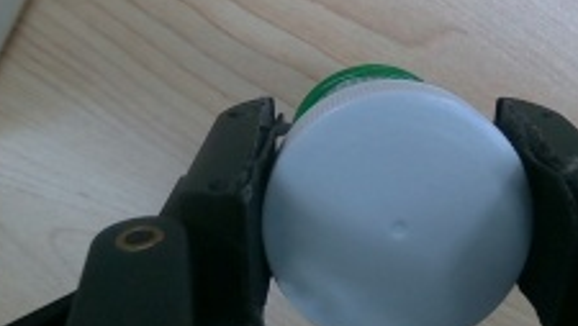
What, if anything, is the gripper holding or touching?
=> A round, pale-lidded container
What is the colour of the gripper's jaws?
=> The gripper's jaws are black.
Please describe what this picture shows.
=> The picture shows a black gripper with its jaws on either side of a container that has a round, pale lid and a green part visible behind it, above a light wood-grain surface.
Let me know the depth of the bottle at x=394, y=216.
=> About 0.083 meters.
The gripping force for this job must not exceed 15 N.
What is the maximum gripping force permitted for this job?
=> The maximum permitted gripping force is 15 N.
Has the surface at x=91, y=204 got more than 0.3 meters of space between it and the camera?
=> No.
